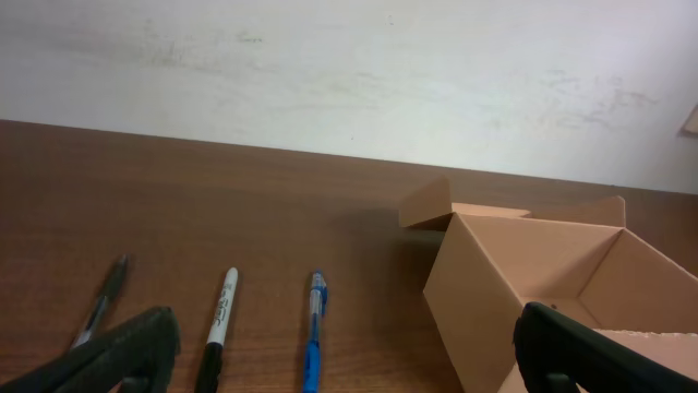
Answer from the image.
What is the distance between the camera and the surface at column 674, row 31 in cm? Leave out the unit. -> 61.5
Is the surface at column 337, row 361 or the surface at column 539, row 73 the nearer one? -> surface at column 337, row 361
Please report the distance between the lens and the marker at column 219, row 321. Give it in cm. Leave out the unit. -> 28.2
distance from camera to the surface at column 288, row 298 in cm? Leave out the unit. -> 32.8
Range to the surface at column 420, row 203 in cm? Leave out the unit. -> 39.8
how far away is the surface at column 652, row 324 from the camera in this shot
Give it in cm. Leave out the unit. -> 31.8
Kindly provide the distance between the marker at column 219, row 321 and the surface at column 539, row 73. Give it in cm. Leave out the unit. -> 63.6
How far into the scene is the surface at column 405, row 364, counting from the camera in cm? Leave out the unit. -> 29.0
